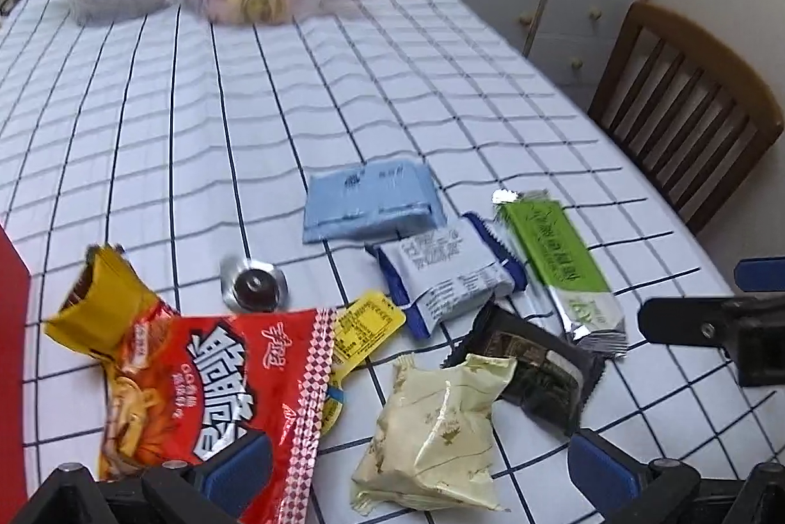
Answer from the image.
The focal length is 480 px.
Q: Would the red bag seen at (190, 383) appear on the left or right if this photo were shown mirrored?
[1] right [2] left
A: [1] right
Q: Leaving out the nearer of the blue packet seen at (379, 198) and the yellow wrapper seen at (428, 455) to the camera, is the yellow wrapper seen at (428, 455) the one left?
[1] yes [2] no
A: [2] no
